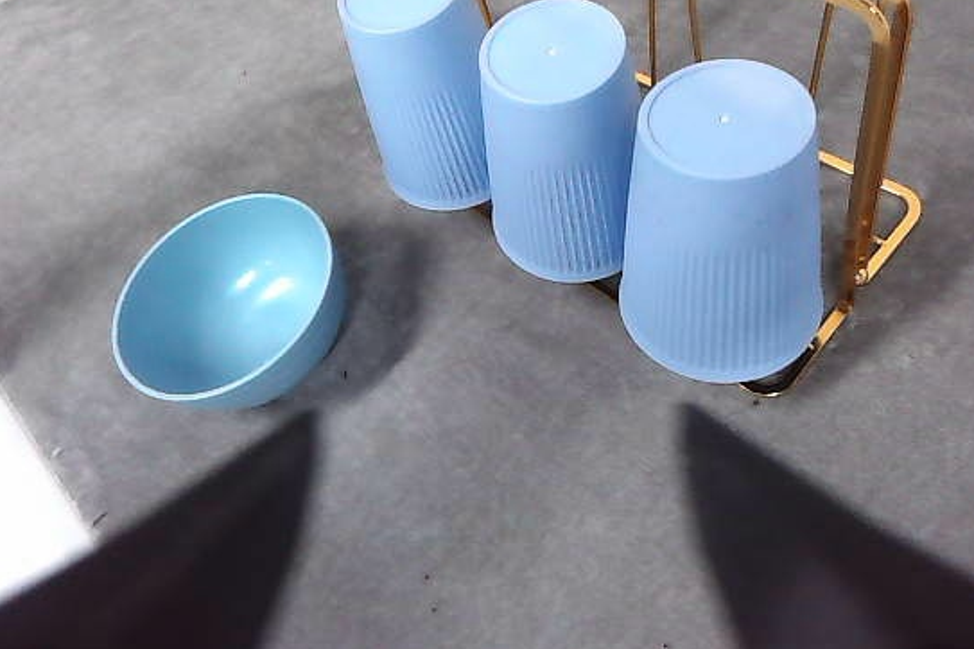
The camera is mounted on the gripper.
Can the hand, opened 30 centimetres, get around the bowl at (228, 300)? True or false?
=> true
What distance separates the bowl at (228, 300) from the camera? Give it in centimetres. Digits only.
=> 45.3
